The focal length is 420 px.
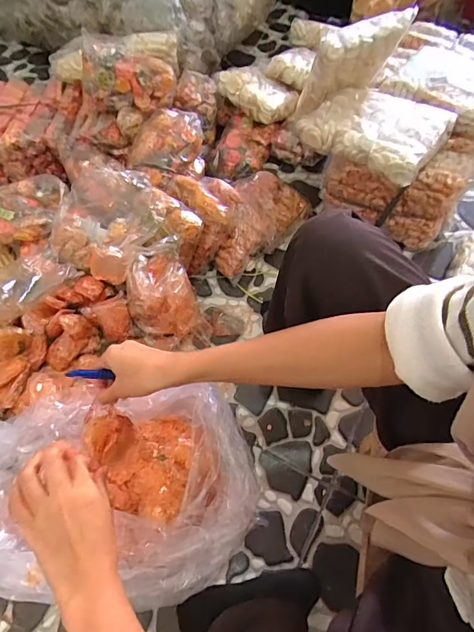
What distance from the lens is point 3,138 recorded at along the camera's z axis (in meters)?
0.86

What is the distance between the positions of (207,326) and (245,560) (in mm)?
396

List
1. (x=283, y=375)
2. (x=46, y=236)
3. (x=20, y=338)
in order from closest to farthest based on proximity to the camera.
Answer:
(x=283, y=375) → (x=20, y=338) → (x=46, y=236)

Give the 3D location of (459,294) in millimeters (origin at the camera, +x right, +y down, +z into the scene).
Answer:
(161, -15, 303)

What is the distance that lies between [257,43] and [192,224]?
68.1 centimetres

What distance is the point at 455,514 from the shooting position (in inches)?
14.32

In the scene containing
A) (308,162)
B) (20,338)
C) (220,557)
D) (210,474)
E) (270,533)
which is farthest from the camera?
(308,162)

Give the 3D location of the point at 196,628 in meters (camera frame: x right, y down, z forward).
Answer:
(-0.055, 0.427, 0.571)

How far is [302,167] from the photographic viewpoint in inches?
37.60

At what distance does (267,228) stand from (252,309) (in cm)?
16.2

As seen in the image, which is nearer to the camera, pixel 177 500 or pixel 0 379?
pixel 177 500

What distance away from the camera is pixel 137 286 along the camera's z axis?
0.72 meters

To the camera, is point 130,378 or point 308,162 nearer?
point 130,378

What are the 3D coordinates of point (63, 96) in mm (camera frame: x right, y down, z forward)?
(-387, -489, 928)

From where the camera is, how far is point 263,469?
27.32 inches

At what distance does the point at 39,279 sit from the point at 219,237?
0.35m

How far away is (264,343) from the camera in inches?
15.31

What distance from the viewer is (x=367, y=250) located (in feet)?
1.29

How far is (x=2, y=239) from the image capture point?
2.679 feet

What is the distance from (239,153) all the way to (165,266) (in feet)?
1.13

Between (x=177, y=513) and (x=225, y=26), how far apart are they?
3.456 feet

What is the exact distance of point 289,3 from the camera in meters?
1.11

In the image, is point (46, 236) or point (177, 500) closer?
point (177, 500)
